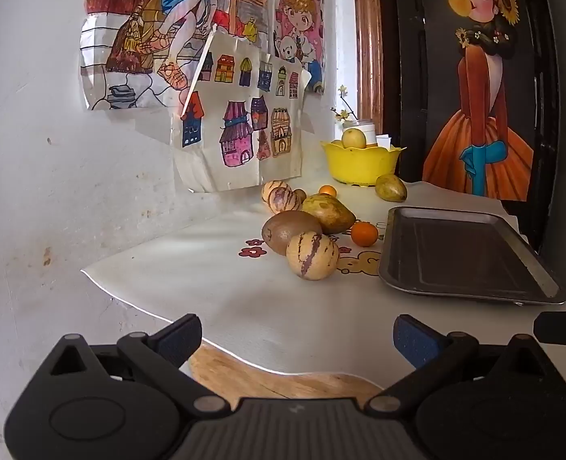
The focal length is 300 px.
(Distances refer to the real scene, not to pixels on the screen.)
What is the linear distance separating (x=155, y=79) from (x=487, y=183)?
3.884 ft

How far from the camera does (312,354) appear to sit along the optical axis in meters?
0.179

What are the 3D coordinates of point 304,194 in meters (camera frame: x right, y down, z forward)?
(0.039, -0.065, 0.550)

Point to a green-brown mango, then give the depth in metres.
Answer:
(329,213), 0.369 metres

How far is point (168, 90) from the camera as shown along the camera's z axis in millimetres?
346

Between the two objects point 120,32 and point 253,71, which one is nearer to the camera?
point 120,32

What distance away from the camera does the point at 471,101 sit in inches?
34.96

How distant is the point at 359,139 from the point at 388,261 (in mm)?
417

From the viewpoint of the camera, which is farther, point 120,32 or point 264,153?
point 264,153

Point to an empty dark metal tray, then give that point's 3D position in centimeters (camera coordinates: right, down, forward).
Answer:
(465, 263), at (20.6, 3.6, 29.4)

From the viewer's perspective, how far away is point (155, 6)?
0.918 ft

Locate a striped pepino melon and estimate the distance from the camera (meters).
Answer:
(312, 256), 0.250 meters

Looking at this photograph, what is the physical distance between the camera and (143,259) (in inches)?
12.05

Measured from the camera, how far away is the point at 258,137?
1.700 feet

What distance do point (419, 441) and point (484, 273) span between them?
297 mm

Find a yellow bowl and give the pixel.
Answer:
[359, 162]

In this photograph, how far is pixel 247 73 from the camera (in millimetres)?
458

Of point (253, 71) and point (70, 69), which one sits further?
point (253, 71)

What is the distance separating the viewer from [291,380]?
0.158 meters

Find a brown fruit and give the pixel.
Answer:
(291, 232)

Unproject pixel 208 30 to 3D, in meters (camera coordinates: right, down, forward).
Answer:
(-0.117, -0.303, 0.374)

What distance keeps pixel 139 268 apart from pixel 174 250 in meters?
0.053
